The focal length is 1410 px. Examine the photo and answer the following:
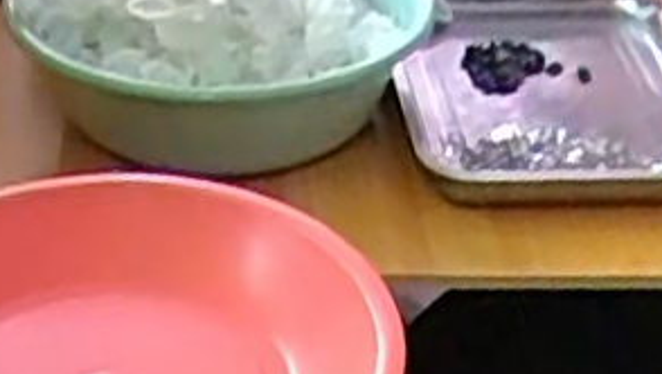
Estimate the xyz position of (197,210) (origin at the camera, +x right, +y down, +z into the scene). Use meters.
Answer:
(-0.052, 0.009, 0.541)

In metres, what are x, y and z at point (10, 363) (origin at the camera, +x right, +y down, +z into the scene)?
(-0.112, 0.062, 0.484)

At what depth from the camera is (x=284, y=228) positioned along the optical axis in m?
0.522

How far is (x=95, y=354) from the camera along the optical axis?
1.621 ft

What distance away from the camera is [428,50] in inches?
46.42

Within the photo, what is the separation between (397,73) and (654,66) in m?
0.294

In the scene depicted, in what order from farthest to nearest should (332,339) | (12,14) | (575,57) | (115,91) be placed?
(575,57) > (12,14) > (115,91) > (332,339)

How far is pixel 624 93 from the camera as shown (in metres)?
1.195

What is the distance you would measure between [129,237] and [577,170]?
1.848 feet

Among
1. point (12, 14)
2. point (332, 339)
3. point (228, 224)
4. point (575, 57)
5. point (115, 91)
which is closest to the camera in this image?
point (332, 339)

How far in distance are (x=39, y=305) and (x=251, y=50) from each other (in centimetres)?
50.0

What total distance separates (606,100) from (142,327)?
2.447 feet

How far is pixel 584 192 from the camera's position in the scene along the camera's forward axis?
996 millimetres

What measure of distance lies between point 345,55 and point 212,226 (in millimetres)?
475

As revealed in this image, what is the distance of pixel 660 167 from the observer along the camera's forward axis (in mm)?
1048

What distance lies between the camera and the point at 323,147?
1.030m

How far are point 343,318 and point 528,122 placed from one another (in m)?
0.673

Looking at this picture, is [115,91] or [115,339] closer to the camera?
[115,339]

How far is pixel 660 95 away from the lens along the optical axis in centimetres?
119.7

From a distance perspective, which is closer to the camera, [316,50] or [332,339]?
[332,339]

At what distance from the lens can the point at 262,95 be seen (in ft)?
3.117

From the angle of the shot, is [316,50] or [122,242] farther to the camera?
[316,50]

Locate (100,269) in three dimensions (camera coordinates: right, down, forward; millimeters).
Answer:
(-87, 31, 527)
